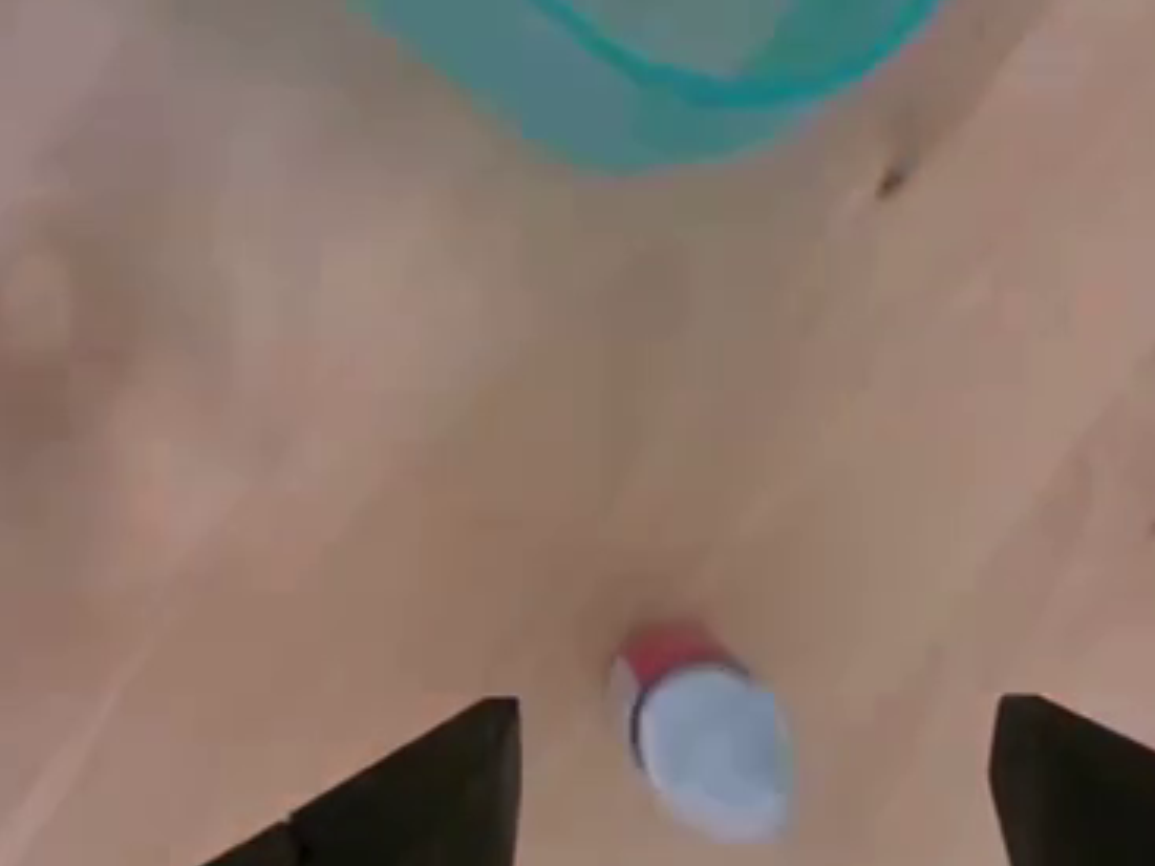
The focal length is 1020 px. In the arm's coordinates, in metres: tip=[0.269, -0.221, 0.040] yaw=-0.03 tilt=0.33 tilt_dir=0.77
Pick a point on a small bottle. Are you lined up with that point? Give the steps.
Small bottle: at (709, 738)
Where the gripper would land: (672, 695)
Offset right in the picture: about 0.004 m
Offset up in the picture: about -0.005 m
Picture right, in the arm's axes = (cos(yaw), sin(yaw)) = (cos(-0.03), sin(-0.03)) = (1.000, -0.030)
Picture up, in the arm's axes = (-sin(yaw), cos(yaw)) = (0.030, 1.000)
Move = offset right * picture right + offset up * picture up = 0.004 * (1.000, -0.030) + (-0.005) * (0.030, 1.000) = (0.004, -0.005) m
Target = tip + move = (0.269, -0.221) + (0.004, -0.005) = (0.273, -0.226) m
Distance to move = sqrt(0.004^2 + (-0.005)^2) = 0.006 m
Lined up (within 0.02 m)? 0.006 < 0.02, so yes
